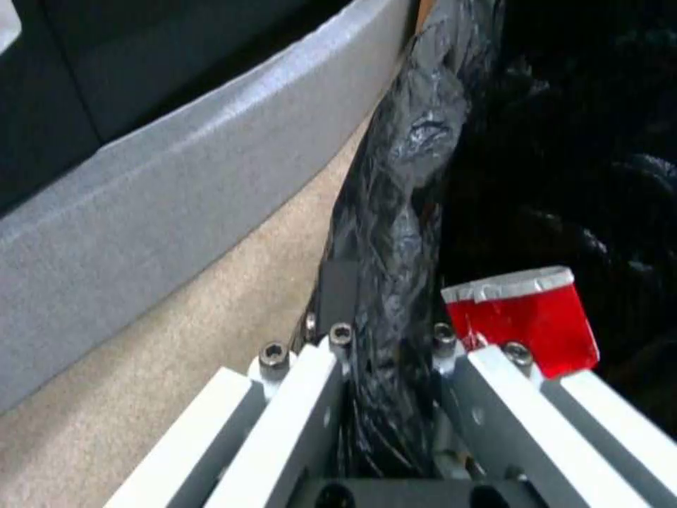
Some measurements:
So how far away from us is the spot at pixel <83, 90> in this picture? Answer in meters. 0.338 m or so.
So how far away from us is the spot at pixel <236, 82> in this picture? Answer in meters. 0.452 m or so.
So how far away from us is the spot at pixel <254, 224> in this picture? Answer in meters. 0.570 m or so.
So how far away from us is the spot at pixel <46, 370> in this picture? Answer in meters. 0.416 m or so.
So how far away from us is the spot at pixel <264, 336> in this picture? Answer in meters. 0.486 m or so.
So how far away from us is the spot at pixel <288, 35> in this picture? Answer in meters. 0.498 m or so.
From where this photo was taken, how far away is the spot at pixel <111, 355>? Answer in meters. About 0.455 m.
